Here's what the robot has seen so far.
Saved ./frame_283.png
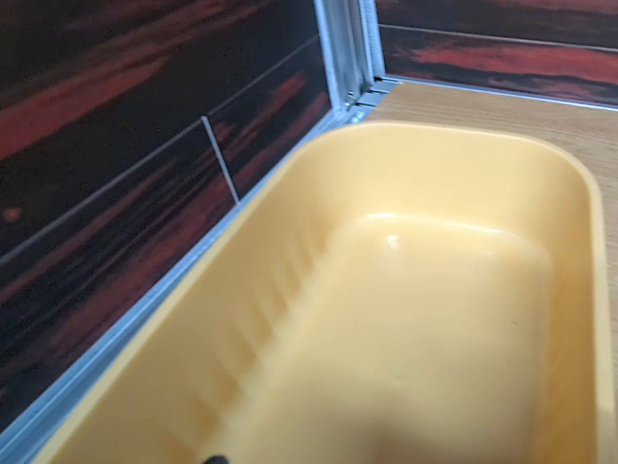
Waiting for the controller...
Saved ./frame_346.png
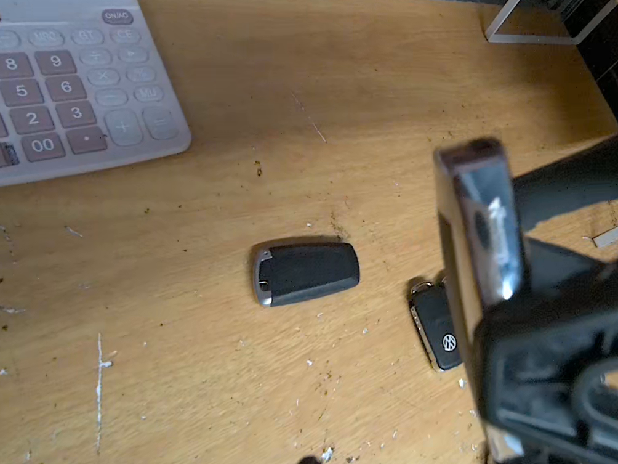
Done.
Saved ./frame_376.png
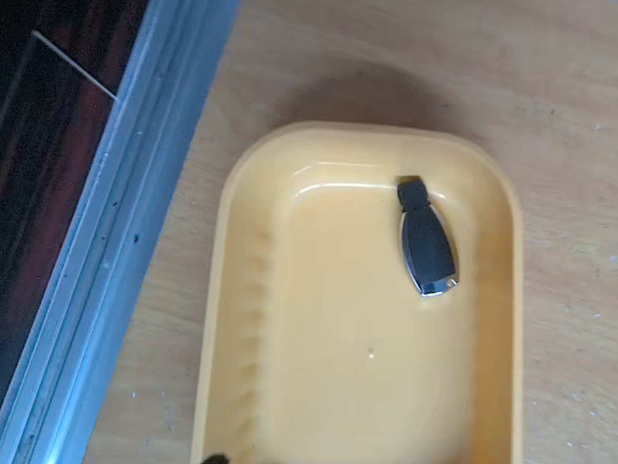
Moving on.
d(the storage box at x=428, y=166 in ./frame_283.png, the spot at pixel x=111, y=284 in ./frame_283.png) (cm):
23.3
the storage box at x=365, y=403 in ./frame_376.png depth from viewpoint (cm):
27.3
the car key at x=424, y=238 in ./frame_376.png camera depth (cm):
26.9
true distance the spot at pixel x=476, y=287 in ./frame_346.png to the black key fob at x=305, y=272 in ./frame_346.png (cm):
25.1
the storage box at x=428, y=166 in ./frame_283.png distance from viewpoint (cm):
24.5
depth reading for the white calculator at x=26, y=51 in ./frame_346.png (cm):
31.8
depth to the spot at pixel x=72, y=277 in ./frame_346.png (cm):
29.5
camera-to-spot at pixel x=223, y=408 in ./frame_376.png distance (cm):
24.5
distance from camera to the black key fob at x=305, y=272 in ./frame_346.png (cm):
31.0
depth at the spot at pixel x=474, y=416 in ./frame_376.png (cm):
26.1
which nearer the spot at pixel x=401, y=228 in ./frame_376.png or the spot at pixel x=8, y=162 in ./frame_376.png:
spot at pixel x=401, y=228 in ./frame_376.png
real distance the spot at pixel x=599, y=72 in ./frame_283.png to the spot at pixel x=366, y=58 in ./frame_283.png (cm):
24.6
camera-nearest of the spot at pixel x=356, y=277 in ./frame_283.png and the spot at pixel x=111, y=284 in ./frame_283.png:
spot at pixel x=356, y=277 in ./frame_283.png
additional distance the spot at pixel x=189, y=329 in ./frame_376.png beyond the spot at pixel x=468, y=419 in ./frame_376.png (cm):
4.2
